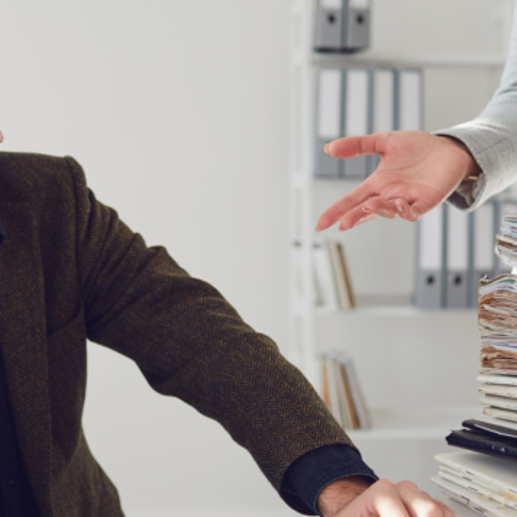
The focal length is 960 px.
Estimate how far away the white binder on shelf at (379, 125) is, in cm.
282.2
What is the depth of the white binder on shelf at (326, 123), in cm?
279.7
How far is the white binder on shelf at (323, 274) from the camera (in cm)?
285.9
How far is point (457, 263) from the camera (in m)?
2.826
